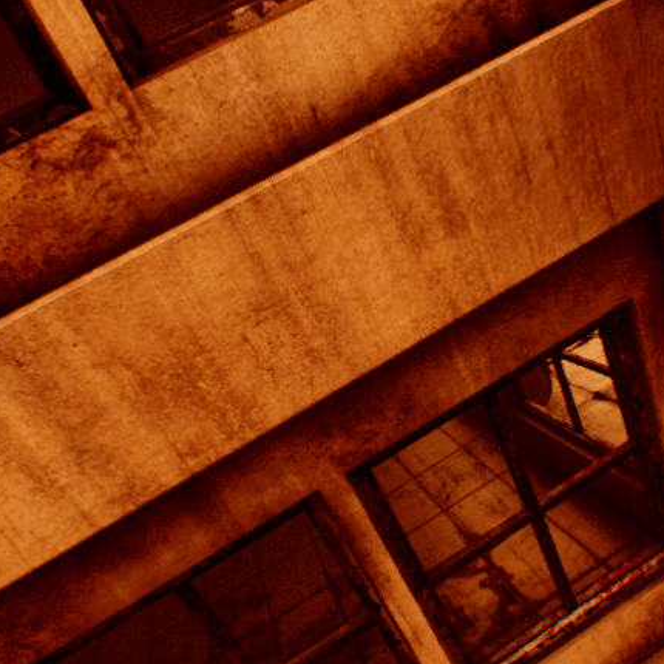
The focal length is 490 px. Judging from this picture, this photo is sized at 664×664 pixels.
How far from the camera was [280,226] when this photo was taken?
1439mm

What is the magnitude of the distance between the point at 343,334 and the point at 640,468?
71.9 inches

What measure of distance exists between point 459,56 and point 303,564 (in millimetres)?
4050

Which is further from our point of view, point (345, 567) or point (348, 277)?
point (345, 567)

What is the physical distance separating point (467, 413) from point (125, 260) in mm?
4483

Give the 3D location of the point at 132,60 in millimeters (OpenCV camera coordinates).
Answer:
(-568, -764, 1395)

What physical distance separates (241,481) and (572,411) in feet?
8.79

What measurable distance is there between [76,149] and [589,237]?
167 cm

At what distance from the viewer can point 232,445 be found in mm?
1553

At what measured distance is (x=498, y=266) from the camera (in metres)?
1.69

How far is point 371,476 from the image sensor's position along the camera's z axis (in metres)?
1.99

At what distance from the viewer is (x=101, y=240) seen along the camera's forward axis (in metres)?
1.42

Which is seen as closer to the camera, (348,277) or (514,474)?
(348,277)

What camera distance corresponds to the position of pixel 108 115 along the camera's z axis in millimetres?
1359

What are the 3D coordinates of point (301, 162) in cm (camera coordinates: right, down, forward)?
(-9, -48, 143)

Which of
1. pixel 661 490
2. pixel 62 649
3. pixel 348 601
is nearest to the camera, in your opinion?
pixel 62 649

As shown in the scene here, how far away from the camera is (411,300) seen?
1623 millimetres

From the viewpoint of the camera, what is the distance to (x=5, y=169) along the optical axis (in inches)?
51.7

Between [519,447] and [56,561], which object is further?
[519,447]

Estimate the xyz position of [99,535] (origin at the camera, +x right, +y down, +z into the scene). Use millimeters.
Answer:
(-788, 687, 1626)

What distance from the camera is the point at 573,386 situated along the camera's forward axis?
545 centimetres

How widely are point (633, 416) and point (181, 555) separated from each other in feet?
6.78

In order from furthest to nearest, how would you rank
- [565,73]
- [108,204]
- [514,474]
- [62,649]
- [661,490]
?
1. [661,490]
2. [514,474]
3. [62,649]
4. [565,73]
5. [108,204]
